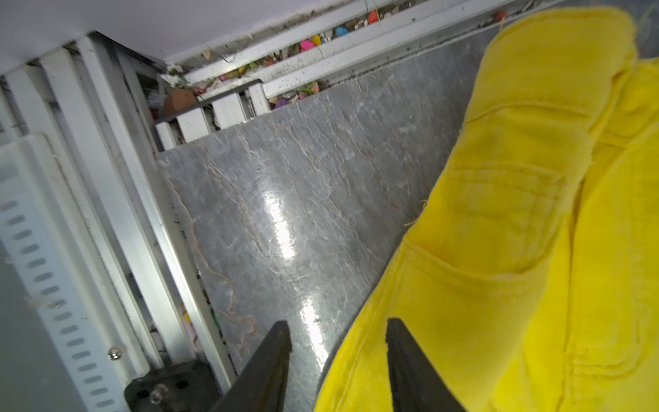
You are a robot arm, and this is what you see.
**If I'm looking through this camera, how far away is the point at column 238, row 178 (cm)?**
approx. 15.9 cm

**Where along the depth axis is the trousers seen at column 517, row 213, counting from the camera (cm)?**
approx. 9.5 cm

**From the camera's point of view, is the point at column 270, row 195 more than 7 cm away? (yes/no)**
yes

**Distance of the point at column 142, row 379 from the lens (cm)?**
approx. 18.1 cm

